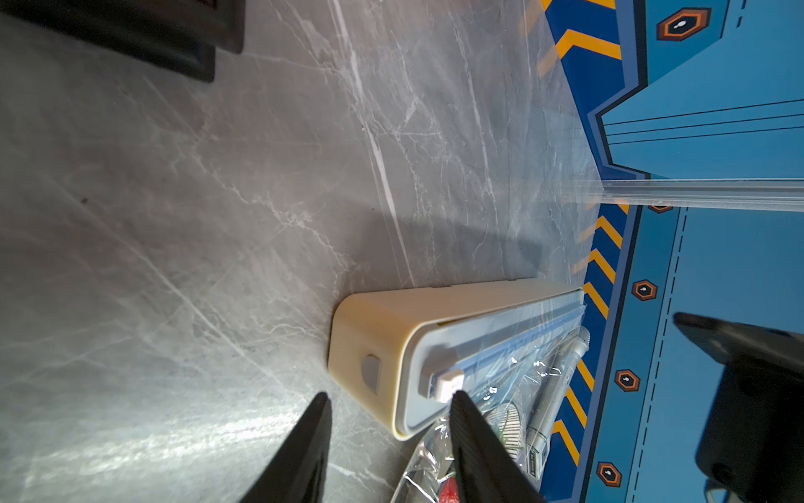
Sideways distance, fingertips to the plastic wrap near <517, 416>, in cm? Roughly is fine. Right 14 cm.
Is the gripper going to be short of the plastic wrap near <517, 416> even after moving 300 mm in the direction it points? No.
